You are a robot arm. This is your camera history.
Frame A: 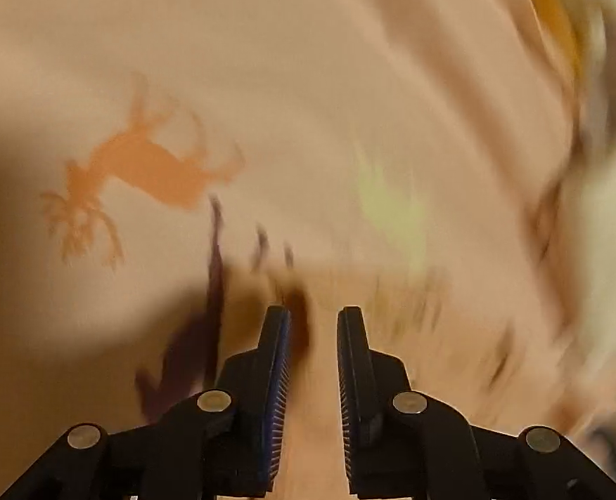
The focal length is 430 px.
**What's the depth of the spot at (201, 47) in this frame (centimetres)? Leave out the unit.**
19

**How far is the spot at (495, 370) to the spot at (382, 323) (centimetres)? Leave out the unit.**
16

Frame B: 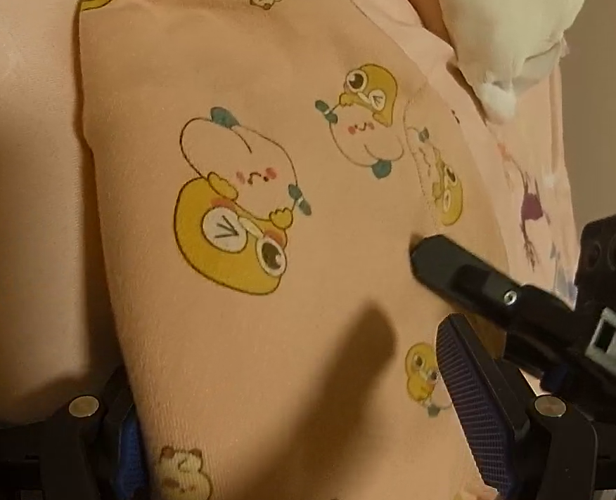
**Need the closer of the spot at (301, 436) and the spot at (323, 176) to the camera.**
spot at (301, 436)

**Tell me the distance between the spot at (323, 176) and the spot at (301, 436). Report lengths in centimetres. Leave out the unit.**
8

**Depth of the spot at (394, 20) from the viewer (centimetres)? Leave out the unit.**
25

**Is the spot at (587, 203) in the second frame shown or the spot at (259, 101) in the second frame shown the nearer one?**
spot at (259, 101) in the second frame shown

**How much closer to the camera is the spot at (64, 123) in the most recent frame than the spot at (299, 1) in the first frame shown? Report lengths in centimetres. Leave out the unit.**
16

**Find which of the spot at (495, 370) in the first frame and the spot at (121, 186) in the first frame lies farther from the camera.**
spot at (495, 370) in the first frame

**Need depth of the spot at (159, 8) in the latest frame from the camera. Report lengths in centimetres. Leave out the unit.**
10

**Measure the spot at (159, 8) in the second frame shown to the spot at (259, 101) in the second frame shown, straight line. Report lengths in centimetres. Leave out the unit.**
4

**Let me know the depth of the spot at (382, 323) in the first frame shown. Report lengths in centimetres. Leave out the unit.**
24

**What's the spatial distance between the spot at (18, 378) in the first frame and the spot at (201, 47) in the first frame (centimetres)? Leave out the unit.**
17

